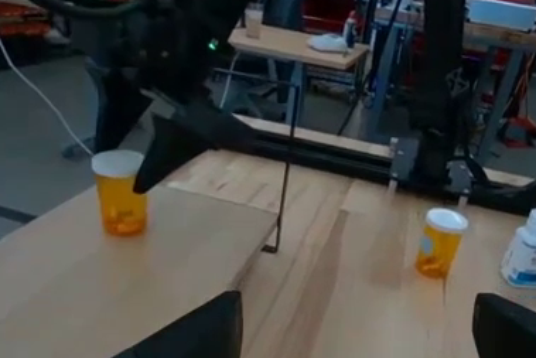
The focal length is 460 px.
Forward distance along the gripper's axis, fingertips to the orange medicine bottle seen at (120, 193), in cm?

28.2 centimeters.

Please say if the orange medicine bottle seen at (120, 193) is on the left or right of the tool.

Left.

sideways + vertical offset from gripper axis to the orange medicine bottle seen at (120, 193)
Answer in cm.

18.6 centimeters to the left, 4.1 centimeters down.

